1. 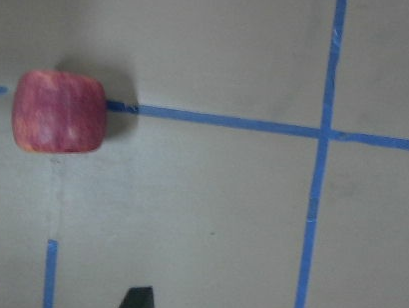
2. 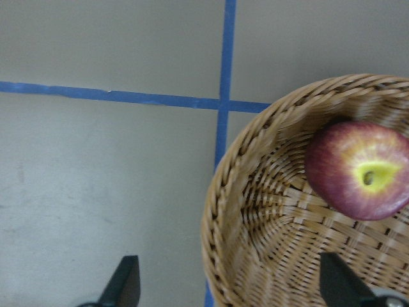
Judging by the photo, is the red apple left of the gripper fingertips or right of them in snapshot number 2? Right
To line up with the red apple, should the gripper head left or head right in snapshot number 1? Left
